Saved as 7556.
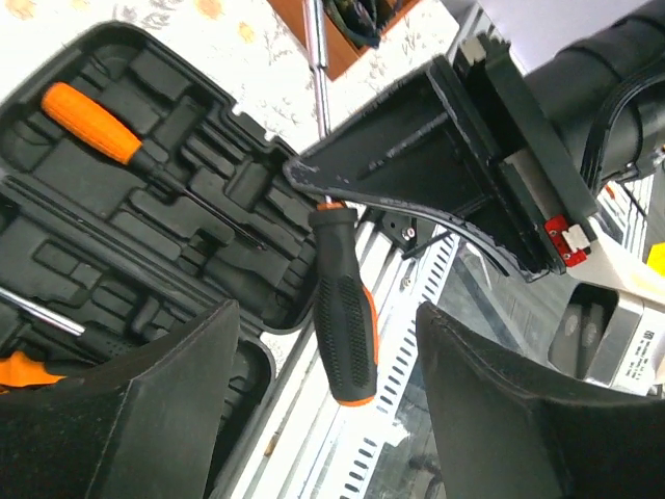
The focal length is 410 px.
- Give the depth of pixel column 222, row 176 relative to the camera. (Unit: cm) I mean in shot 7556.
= 32.8
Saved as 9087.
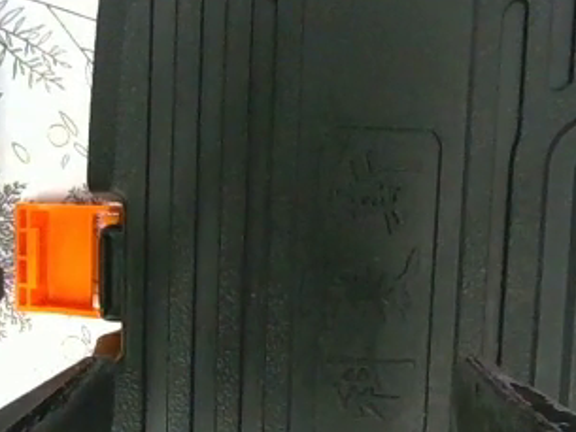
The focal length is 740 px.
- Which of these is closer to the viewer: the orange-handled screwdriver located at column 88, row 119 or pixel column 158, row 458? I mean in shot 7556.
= pixel column 158, row 458
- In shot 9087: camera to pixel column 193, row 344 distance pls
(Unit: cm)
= 18.2
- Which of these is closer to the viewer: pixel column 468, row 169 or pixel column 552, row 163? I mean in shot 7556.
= pixel column 552, row 163
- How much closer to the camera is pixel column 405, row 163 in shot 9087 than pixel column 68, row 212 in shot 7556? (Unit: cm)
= 7.5
